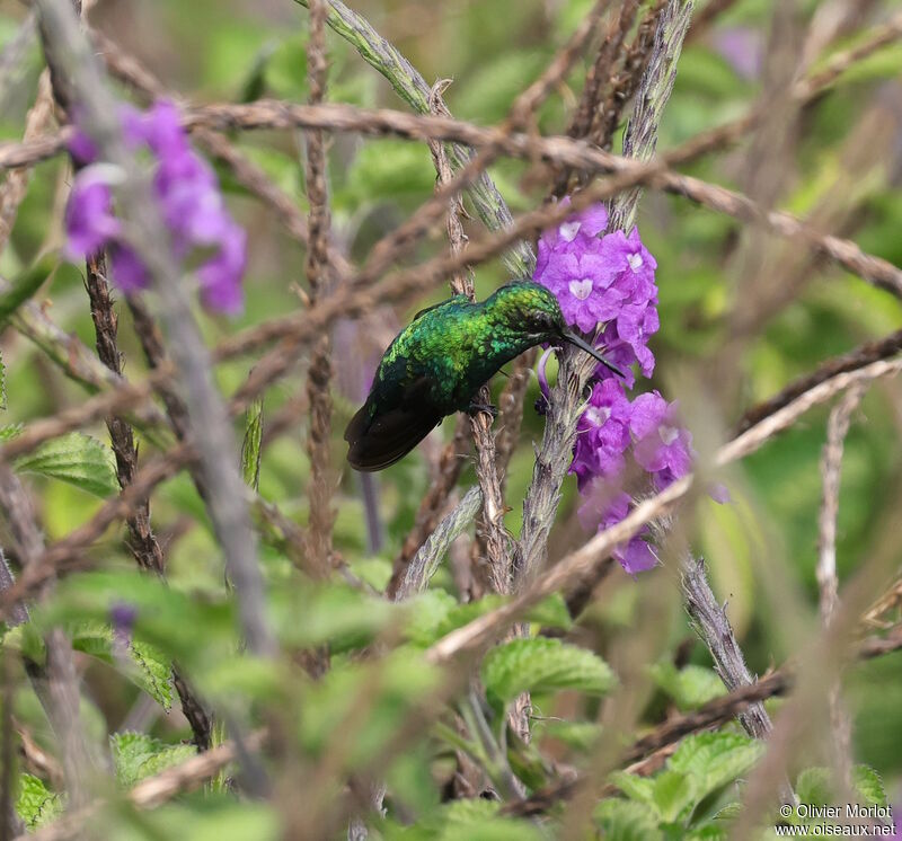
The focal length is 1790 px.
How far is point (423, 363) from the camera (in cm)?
49.7
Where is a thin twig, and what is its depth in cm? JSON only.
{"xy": [831, 563], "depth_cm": 41.8}
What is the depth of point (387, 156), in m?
0.60
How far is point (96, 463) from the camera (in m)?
0.43
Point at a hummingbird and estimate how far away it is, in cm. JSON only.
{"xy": [451, 366], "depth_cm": 48.6}
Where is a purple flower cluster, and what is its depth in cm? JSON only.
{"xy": [621, 332], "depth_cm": 42.8}
